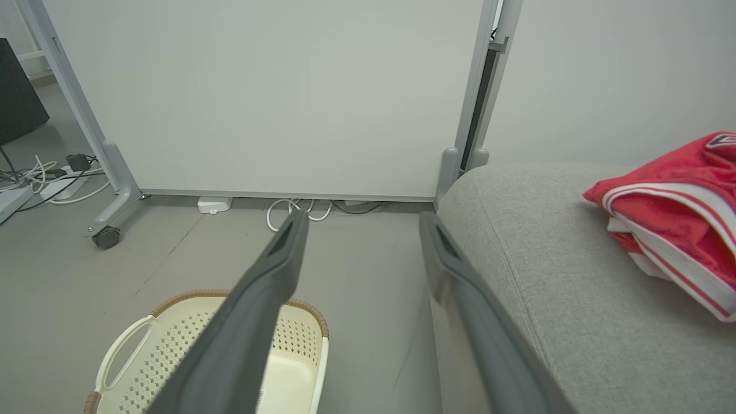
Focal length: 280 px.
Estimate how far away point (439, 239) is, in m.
0.09
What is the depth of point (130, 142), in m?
0.75
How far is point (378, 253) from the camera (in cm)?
75.0
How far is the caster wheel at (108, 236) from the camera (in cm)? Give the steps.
Actual span: about 6.7 cm
Edges: (97, 246), (118, 229)
Span in the image = sqrt((118 - 97)^2 + (246 - 229)^2) = 27 px
Depth = focal length * actual span / span in the image = 280 * 6.7 / 27 = 69.5 cm
